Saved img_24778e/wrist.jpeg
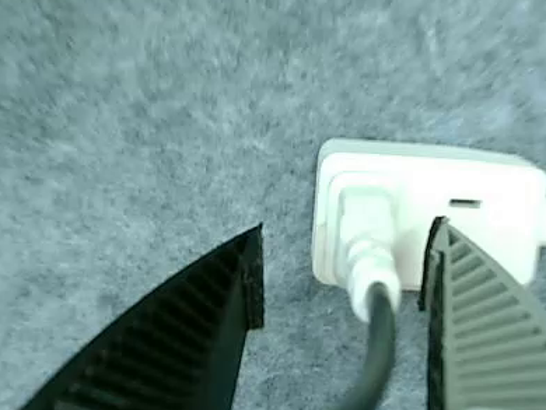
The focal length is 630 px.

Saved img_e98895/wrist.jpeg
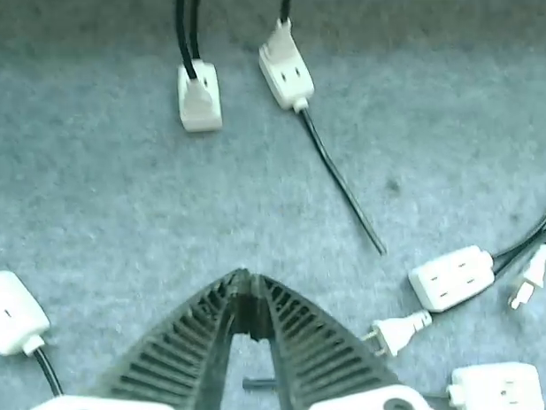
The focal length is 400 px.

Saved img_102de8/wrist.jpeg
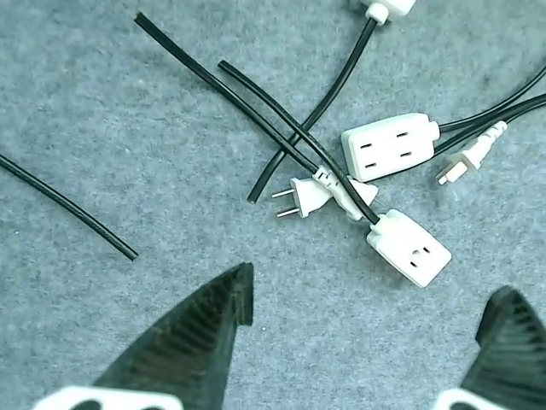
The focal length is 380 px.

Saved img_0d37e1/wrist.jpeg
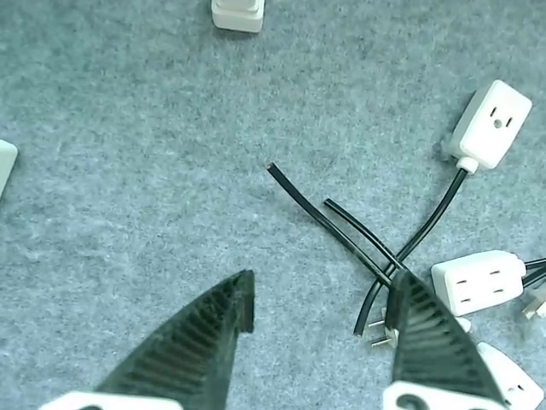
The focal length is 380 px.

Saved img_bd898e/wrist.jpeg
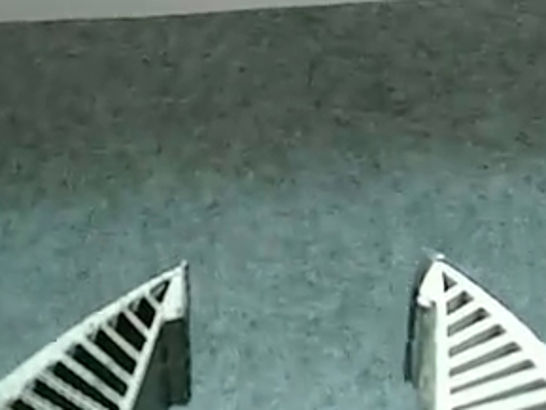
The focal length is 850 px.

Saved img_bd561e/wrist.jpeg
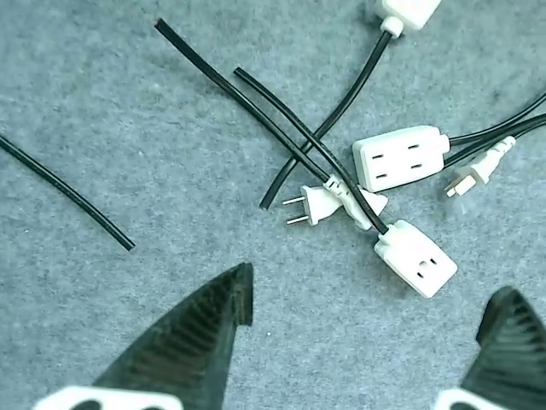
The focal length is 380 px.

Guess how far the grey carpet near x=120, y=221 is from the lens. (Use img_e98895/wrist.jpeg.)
284 millimetres

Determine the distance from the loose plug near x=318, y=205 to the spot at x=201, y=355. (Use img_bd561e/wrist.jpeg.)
157 millimetres

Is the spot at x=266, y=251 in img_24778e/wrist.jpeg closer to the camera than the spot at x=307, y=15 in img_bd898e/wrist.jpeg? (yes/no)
yes

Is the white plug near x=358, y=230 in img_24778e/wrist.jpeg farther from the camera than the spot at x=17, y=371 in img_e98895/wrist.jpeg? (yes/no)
no

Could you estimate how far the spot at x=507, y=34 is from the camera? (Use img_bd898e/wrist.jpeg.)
431 millimetres

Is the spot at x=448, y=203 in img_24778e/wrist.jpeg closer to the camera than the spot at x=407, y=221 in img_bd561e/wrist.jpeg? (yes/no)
yes

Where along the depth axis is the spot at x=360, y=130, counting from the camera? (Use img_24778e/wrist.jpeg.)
145 millimetres

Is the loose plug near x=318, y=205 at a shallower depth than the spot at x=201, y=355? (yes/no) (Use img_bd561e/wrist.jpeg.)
no

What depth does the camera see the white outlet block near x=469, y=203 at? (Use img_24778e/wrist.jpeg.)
139 millimetres

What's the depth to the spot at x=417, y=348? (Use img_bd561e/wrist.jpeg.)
278 millimetres

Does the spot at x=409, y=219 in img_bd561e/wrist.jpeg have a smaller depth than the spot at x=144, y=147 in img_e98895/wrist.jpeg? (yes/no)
yes

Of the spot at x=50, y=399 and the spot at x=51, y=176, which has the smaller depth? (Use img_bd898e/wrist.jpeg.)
the spot at x=50, y=399

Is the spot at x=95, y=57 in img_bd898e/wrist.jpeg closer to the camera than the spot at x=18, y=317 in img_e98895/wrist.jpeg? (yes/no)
no

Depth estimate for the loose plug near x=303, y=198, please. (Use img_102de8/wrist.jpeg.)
233 millimetres

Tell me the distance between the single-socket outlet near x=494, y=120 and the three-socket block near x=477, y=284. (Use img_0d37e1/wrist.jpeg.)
100 millimetres

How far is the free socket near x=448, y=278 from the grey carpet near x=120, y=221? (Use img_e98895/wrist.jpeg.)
226 millimetres

